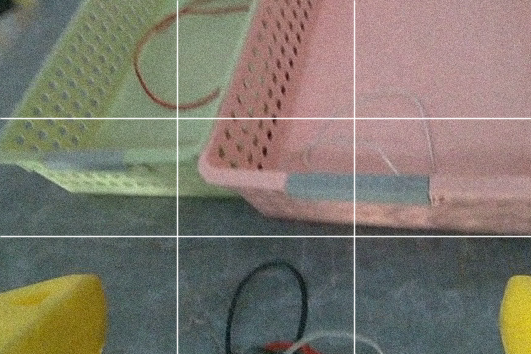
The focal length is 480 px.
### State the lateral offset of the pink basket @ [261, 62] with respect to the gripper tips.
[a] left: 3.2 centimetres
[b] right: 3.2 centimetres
a

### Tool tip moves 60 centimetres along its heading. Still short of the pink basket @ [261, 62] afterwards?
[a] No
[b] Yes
a

